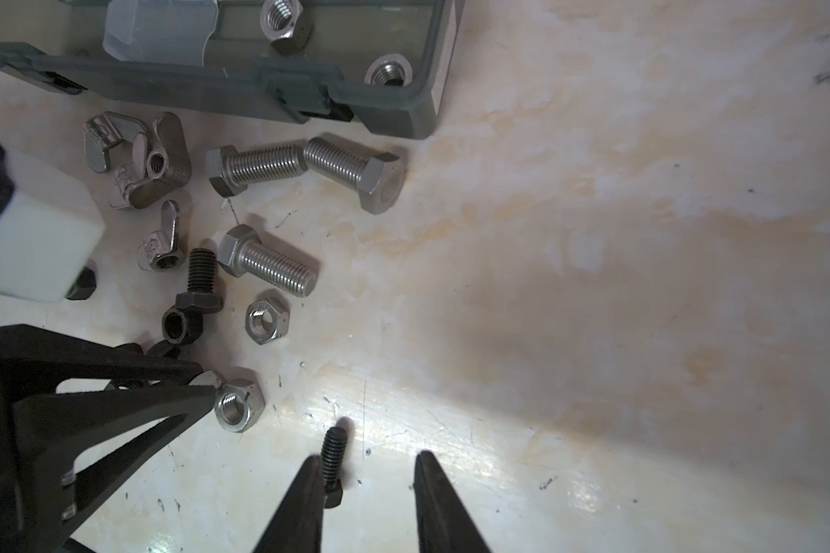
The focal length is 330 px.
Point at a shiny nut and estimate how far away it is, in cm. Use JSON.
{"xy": [238, 408], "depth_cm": 19.1}
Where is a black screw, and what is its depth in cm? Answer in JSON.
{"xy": [336, 437], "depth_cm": 16.9}
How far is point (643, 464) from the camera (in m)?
0.136
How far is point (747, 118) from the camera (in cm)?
12.8
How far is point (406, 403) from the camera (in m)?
0.167
